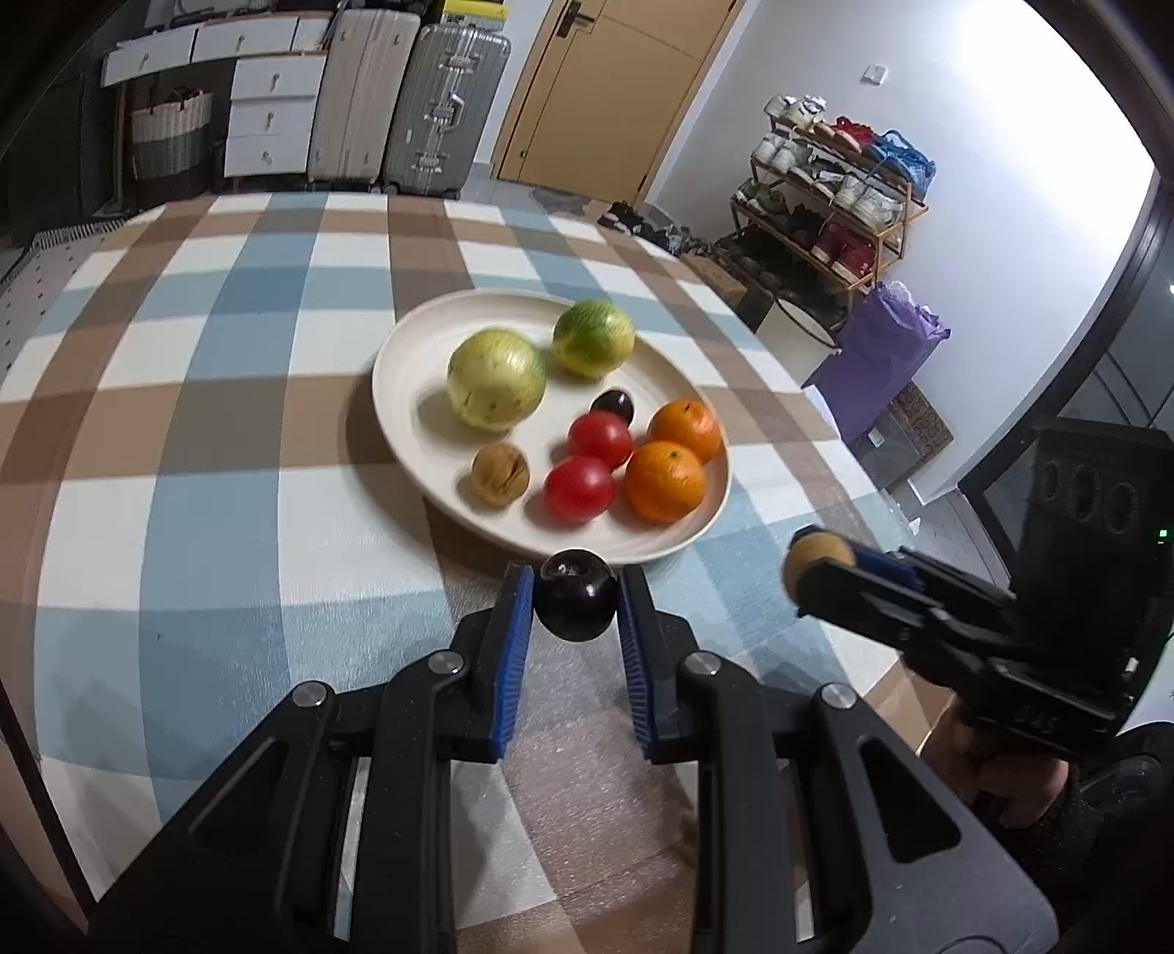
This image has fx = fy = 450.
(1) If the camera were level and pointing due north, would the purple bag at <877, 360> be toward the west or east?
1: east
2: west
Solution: 1
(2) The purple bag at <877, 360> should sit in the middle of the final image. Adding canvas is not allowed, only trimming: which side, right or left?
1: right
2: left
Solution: 2
